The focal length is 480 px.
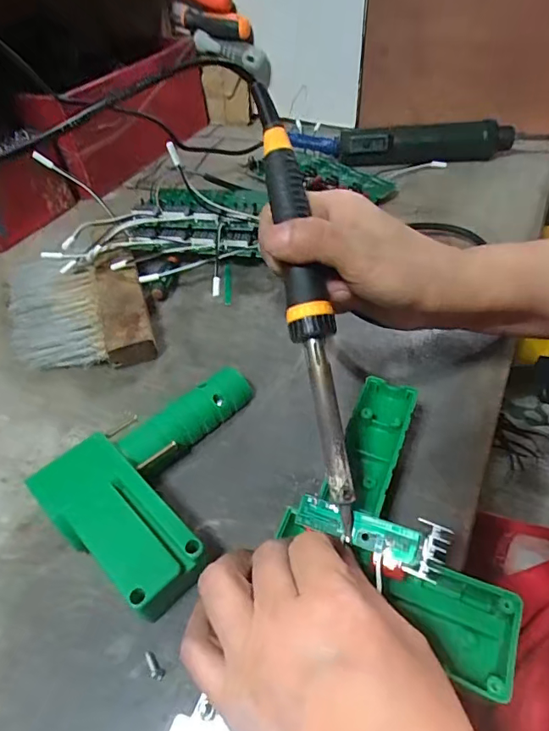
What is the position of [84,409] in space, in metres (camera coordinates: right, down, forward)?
(-0.143, 0.033, 0.359)

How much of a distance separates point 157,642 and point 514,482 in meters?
1.070

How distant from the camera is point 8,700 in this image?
23.4cm

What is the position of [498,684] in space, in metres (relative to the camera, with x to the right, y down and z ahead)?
(0.096, 0.136, 0.203)

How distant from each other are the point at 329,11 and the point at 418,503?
594mm

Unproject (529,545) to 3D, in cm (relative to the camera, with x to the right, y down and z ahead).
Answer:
(24.4, 17.2, 45.5)

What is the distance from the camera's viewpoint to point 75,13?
0.662 meters

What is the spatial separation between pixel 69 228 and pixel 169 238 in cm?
17.4

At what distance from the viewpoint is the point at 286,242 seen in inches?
9.29

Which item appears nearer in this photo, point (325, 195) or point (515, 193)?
point (325, 195)

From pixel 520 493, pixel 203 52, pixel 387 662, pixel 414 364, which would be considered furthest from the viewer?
pixel 520 493

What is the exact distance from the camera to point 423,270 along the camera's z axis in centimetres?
24.5

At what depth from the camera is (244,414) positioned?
344 millimetres

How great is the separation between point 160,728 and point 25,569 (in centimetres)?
11.9

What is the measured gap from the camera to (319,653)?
0.517ft

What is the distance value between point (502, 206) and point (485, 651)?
1.478 ft

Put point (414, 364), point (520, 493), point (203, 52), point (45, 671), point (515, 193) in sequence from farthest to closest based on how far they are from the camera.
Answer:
point (520, 493) → point (203, 52) → point (515, 193) → point (414, 364) → point (45, 671)

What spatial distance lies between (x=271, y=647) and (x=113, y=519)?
133 mm

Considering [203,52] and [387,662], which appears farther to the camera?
[203,52]

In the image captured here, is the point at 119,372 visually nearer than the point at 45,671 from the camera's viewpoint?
No

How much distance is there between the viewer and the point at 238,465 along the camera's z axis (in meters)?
0.315

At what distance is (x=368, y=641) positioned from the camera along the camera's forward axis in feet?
0.522

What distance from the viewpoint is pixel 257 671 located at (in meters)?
0.168
